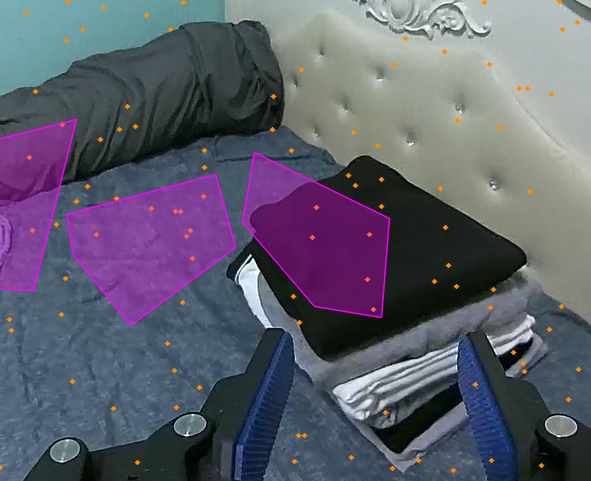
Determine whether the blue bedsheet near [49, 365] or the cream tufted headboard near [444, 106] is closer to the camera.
The blue bedsheet
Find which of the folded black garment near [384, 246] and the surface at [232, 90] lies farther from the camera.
The surface at [232, 90]
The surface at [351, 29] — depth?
81.0 centimetres
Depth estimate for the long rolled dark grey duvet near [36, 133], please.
86.9 centimetres
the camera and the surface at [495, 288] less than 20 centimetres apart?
Nope
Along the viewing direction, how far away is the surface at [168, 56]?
100.1 centimetres
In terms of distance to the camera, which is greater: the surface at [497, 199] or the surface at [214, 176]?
The surface at [214, 176]
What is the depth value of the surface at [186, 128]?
102.4 centimetres
